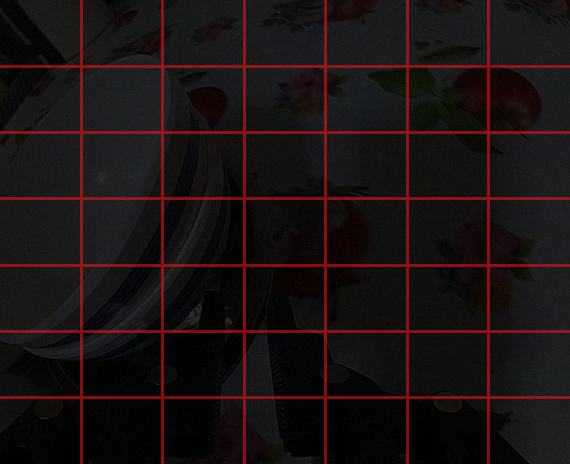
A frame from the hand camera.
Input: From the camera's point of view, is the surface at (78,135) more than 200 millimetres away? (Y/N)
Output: N
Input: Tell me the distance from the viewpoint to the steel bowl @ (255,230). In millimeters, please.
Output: 130 millimetres
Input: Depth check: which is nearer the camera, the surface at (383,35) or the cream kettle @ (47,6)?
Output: the surface at (383,35)
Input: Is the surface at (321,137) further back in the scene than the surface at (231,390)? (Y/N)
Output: Y
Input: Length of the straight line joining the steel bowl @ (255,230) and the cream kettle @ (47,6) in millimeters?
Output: 509 millimetres
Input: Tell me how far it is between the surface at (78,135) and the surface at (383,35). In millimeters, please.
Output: 253 millimetres
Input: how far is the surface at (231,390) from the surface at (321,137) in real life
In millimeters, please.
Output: 169 millimetres
